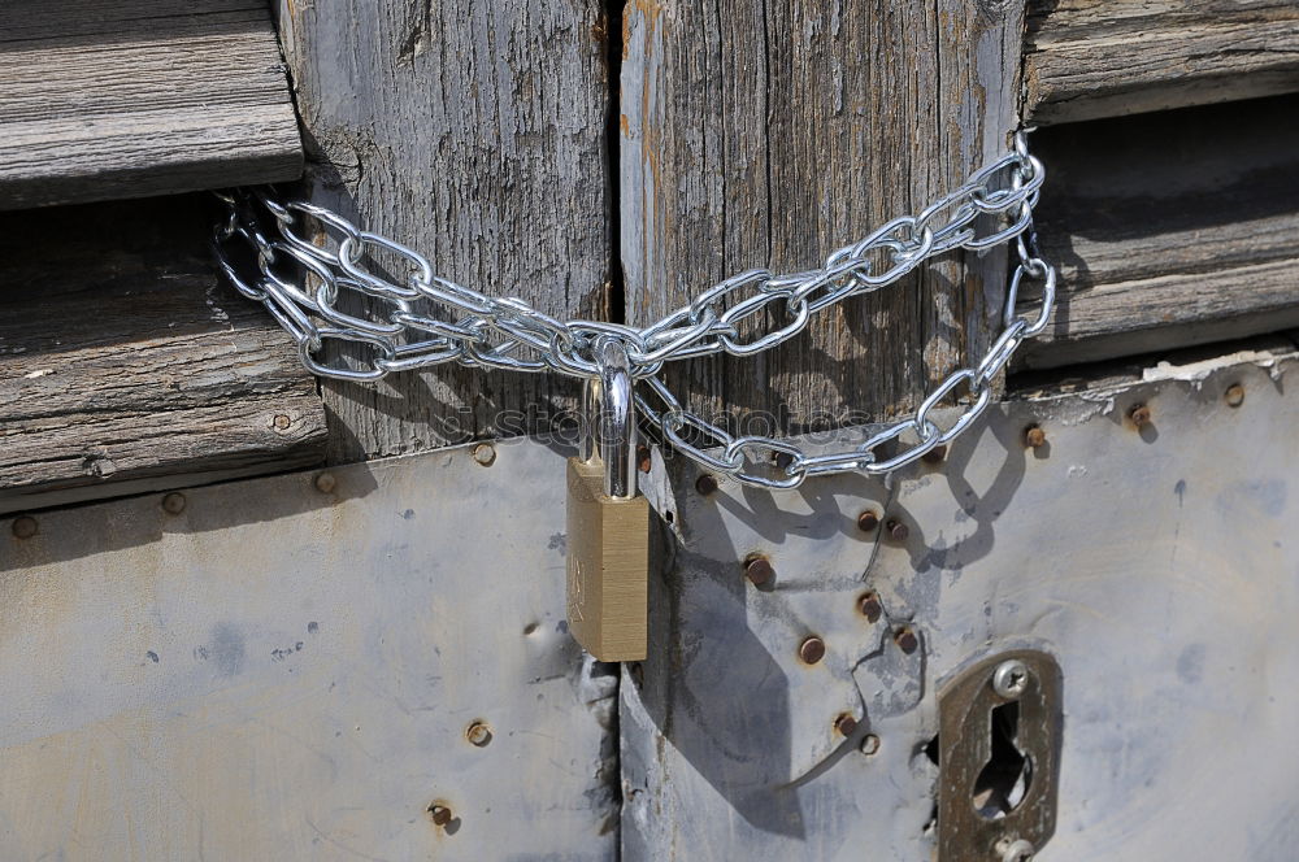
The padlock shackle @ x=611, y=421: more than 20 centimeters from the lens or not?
Yep.
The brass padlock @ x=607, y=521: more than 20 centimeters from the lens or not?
Yep.
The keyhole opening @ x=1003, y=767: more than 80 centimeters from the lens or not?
Nope.
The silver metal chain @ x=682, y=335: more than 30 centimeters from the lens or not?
Yep.
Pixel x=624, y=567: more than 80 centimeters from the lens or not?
Nope.
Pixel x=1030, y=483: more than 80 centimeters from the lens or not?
Nope.
